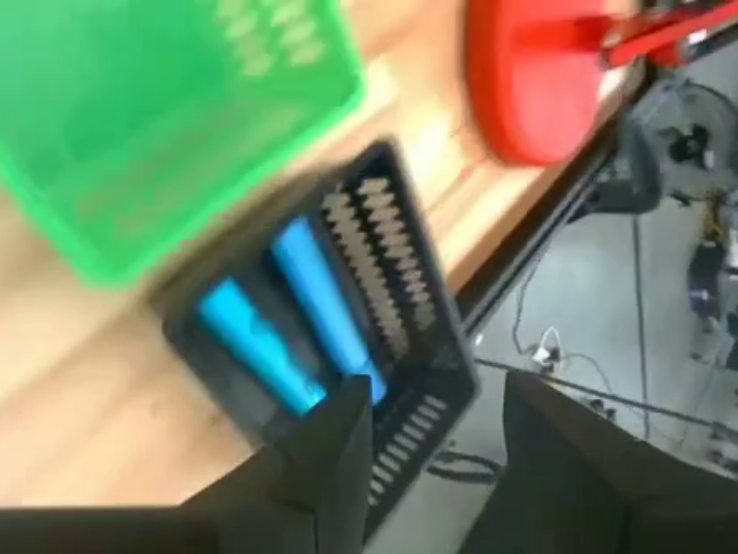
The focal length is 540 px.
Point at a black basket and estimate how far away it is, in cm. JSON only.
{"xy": [363, 213], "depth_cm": 24.1}
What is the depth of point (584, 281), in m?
2.510
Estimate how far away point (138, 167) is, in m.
0.181
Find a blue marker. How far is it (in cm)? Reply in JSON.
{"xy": [233, 318], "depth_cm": 21.7}
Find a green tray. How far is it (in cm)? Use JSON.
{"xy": [133, 105], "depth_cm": 18.7}
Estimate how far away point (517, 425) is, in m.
0.096
